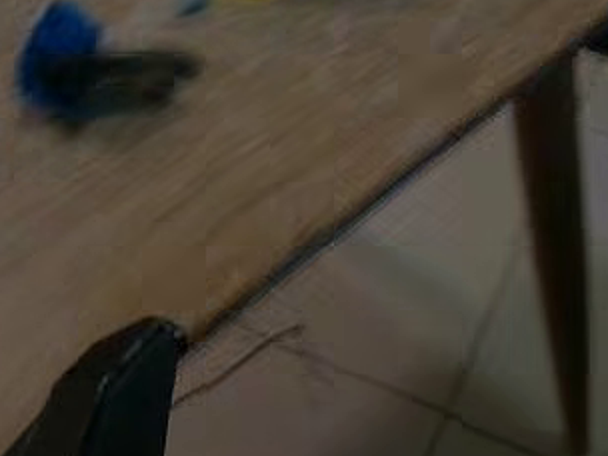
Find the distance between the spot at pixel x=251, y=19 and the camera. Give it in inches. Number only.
11.7
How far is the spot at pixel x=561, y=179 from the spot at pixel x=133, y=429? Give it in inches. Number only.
21.1
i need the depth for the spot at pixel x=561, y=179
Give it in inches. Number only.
22.9
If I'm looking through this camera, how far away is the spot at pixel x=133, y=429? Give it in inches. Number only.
3.5
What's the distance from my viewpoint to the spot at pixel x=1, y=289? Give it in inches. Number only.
8.8
